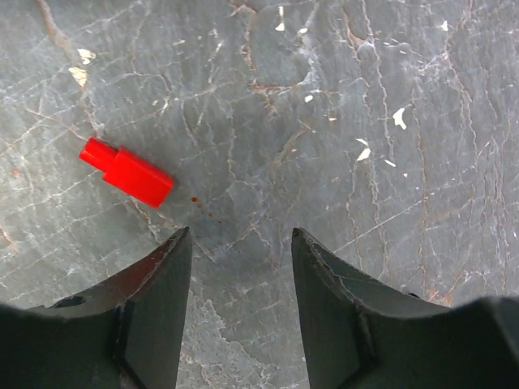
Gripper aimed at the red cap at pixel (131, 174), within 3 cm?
Nope
